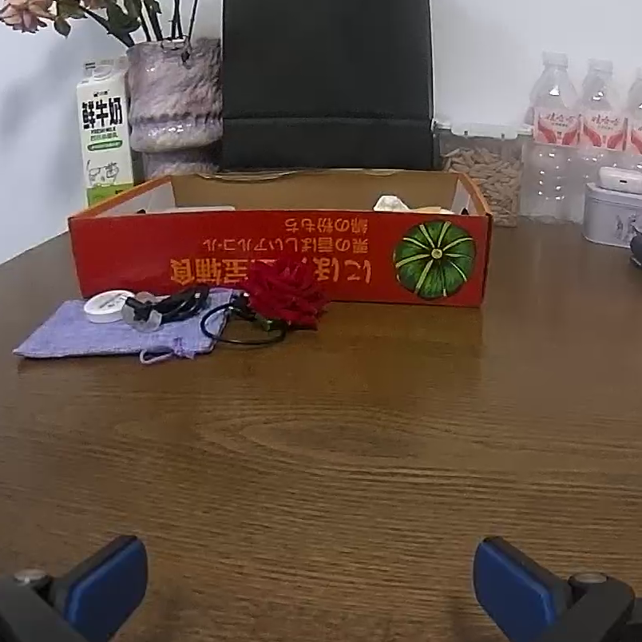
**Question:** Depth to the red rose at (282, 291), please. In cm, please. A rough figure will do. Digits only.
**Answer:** 37

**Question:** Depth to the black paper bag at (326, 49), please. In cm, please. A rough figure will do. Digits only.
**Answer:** 58

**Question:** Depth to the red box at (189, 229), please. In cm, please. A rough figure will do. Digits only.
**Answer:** 41

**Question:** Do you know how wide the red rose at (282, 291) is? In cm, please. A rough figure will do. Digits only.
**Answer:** 6

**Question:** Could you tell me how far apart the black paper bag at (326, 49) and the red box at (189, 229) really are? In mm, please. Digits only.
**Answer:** 339

